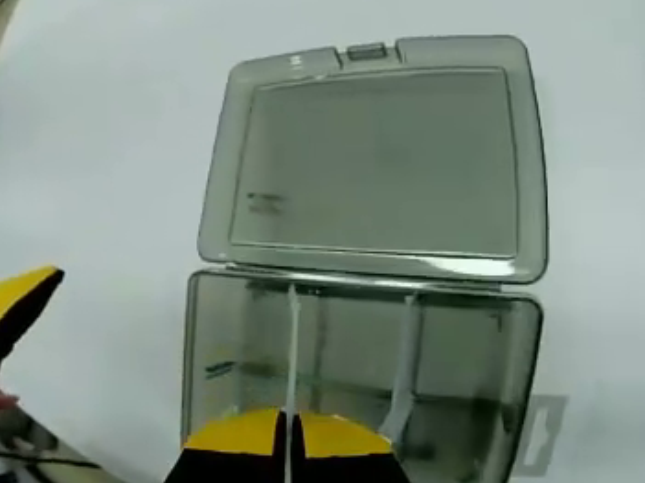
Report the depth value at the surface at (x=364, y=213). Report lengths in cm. Around 18.1 cm.
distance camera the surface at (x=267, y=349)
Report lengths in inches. Around 8.8 in.
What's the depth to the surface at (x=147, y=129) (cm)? It's about 27.9 cm away.
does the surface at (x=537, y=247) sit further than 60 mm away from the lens yes
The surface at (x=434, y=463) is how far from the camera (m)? Depth: 0.181 m.
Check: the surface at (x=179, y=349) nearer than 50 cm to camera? yes
